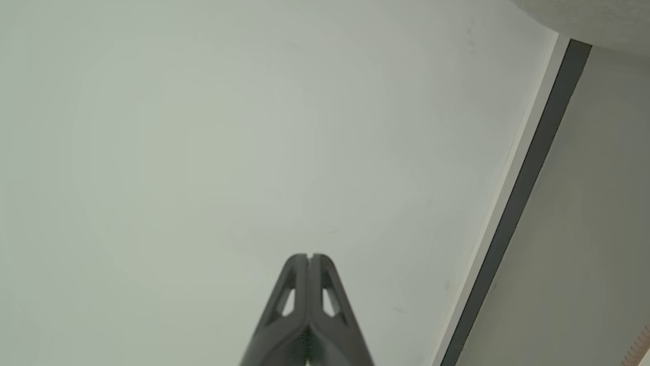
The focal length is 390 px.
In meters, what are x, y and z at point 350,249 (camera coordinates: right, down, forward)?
(0.051, 0.137, 0.790)

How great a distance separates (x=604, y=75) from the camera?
25.12 inches

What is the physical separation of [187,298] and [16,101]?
0.46m

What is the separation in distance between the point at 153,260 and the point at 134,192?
15.0 cm

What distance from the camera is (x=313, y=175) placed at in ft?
2.35

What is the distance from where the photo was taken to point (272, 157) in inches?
27.34

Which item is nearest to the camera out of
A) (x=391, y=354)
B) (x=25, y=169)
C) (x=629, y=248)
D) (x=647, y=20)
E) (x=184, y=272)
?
(x=647, y=20)

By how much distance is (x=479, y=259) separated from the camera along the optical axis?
2.678 ft

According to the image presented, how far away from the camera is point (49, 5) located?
0.57m

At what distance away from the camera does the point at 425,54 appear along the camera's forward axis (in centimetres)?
65.2

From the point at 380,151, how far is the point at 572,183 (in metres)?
0.33

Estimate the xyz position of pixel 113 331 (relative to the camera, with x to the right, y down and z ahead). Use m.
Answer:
(-0.475, 0.330, 0.811)

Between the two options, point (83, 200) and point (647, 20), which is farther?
point (83, 200)

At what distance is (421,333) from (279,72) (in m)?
0.68

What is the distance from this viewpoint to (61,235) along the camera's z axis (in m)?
0.71

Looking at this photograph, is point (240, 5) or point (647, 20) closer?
point (647, 20)

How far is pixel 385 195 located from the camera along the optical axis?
74.8 cm

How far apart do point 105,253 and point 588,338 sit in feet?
2.85

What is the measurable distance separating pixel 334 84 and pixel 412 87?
13.0cm

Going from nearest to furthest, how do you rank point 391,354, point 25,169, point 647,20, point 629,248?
point 647,20
point 629,248
point 25,169
point 391,354

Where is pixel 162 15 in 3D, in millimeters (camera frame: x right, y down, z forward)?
(-236, -241, 590)

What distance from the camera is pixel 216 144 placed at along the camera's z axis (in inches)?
26.55

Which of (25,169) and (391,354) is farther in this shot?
(391,354)
